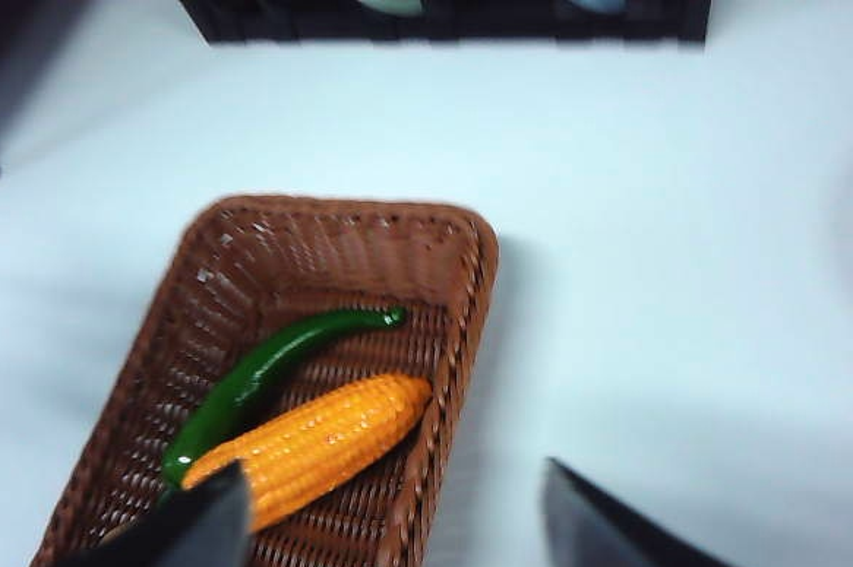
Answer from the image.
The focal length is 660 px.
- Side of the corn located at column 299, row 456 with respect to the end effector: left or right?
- Pretty sure it's left.
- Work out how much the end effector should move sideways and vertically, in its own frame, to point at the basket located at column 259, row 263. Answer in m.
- The gripper should go 0.088 m to the left and 0.030 m down.
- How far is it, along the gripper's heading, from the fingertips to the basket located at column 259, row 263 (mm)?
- 311 mm more.
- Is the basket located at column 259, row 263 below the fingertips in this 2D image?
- No.
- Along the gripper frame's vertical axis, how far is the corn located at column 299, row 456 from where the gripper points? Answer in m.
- The up/down offset of the corn located at column 299, row 456 from the tool axis, in the gripper frame, is 0.095 m down.
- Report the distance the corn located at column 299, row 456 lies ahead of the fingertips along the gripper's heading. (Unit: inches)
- Still 7.1 in.
